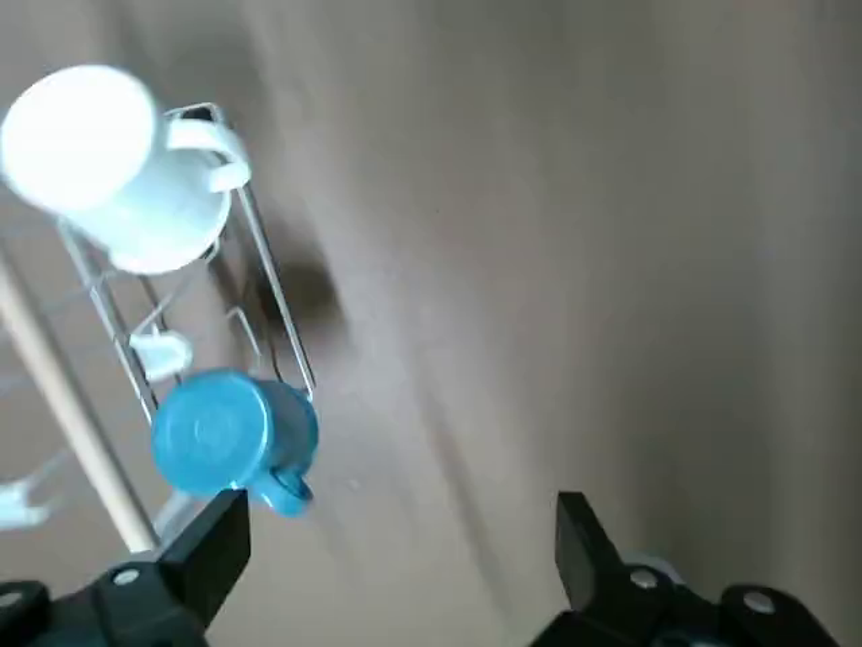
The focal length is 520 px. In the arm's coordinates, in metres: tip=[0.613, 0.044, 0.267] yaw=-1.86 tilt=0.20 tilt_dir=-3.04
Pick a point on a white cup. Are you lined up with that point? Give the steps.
White cup: at (128, 169)
Where the gripper would land: (401, 292)
Offset right in the image ≈ -0.109 m
Offset up in the image ≈ 0.096 m
Image right, in the arm's axes = (cos(yaw), sin(yaw)) = (cos(-1.86), sin(-1.86)) = (-0.285, -0.958)
Image up, in the arm's axes = (-sin(yaw), cos(yaw)) = (0.958, -0.285)
Move = offset right × image right + offset up × image up = -0.109 × (-0.285, -0.958) + 0.096 × (0.958, -0.285) = (0.123, 0.077) m
Target = tip + move = (0.613, 0.044) + (0.123, 0.077) = (0.736, 0.121) m
Length of the move = √(0.123² + 0.077²) = 0.145 m
Lined up (within 0.02 m)? 0.145 ≥ 0.02, so no
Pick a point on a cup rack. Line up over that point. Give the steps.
Cup rack: at (274, 290)
Where the gripper would land: (401, 292)
Offset right in the image ≈ -0.097 m
Offset up in the image ≈ 0.006 m
Image right, in the arm's axes = (cos(yaw), sin(yaw)) = (cos(-1.86), sin(-1.86)) = (-0.285, -0.958)
Image up, in the arm's axes = (-sin(yaw), cos(yaw)) = (0.958, -0.285)
Move = offset right × image right + offset up × image up = -0.097 × (-0.285, -0.958) + 0.006 × (0.958, -0.285) = (0.033, 0.091) m
Target = tip + move = (0.613, 0.044) + (0.033, 0.091) = (0.646, 0.135) m
Length of the move = √(0.033² + 0.091²) = 0.097 m
Lined up before the move (within 0.02 m)? 0.097 ≥ 0.02, so no
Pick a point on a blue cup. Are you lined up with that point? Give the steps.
Blue cup: at (233, 433)
Where the gripper would land: (401, 292)
Offset right in the image ≈ -0.088 m
Offset up in the image ≈ -0.034 m
Image right, in the arm's axes = (cos(yaw), sin(yaw)) = (cos(-1.86), sin(-1.86)) = (-0.285, -0.958)
Image up, in the arm's axes = (-sin(yaw), cos(yaw)) = (0.958, -0.285)
Move = offset right × image right + offset up × image up = -0.088 × (-0.285, -0.958) + (-0.034) × (0.958, -0.285) = (-0.007, 0.094) m
Target = tip + move = (0.613, 0.044) + (-0.007, 0.094) = (0.606, 0.138) m
Length of the move = √((-0.007)² + 0.094²) = 0.094 m
Lined up (within 0.02 m)? 0.094 ≥ 0.02, so no
